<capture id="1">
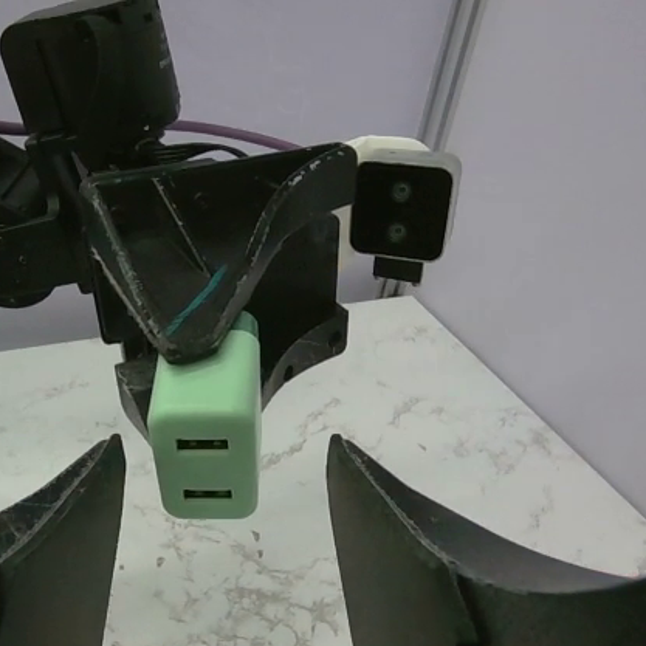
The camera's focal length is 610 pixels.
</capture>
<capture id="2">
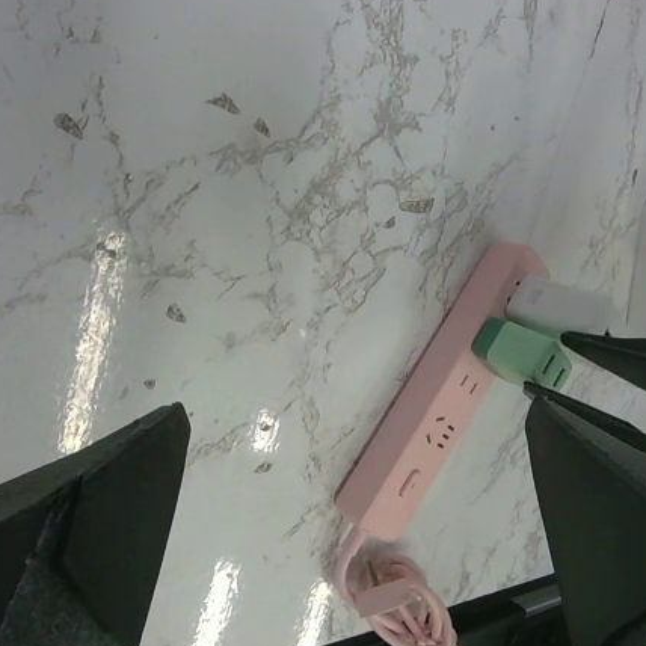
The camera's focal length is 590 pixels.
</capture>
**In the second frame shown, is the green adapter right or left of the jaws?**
right

